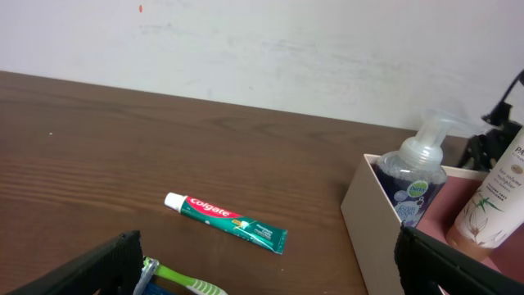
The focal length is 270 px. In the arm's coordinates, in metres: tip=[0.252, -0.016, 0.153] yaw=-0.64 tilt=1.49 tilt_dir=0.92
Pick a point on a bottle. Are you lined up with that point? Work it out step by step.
Bottle: at (417, 177)
Where the gripper would land if it went straight down: below the picture
Gap right in the picture ~ 0.180 m
Gap up in the picture ~ 0.163 m
Picture right, in the arm's axes = (cos(yaw), sin(yaw)) = (cos(-0.64), sin(-0.64)) = (0.802, -0.597)
Picture up, in the arm's axes = (-sin(yaw), cos(yaw)) = (0.597, 0.802)
Move = gap right * picture right + gap up * picture up = 0.180 * (0.802, -0.597) + 0.163 * (0.597, 0.802) = (0.242, 0.023) m
Goal = tip + move = (0.252, -0.016) + (0.242, 0.023) = (0.494, 0.007) m
Distance to move = sqrt(0.242**2 + 0.023**2) = 0.243 m
Lined up (within 0.02 m)? 0.243 >= 0.02, so no
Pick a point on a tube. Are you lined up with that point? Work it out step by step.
Tube: at (491, 201)
Where the gripper would land if it went straight down: below the picture
Gap right in the picture ~ 0.277 m
Gap up in the picture ~ 0.162 m
Picture right, in the arm's axes = (cos(yaw), sin(yaw)) = (cos(-0.64), sin(-0.64)) = (0.802, -0.597)
Picture up, in the arm's axes = (-sin(yaw), cos(yaw)) = (0.597, 0.802)
Move = gap right * picture right + gap up * picture up = 0.277 * (0.802, -0.597) + 0.162 * (0.597, 0.802) = (0.319, -0.035) m
Goal = tip + move = (0.252, -0.016) + (0.319, -0.035) = (0.571, -0.051) m
Distance to move = sqrt(0.319**2 + (-0.035)**2) = 0.321 m
Lined up (within 0.02 m)? 0.321 >= 0.02, so no
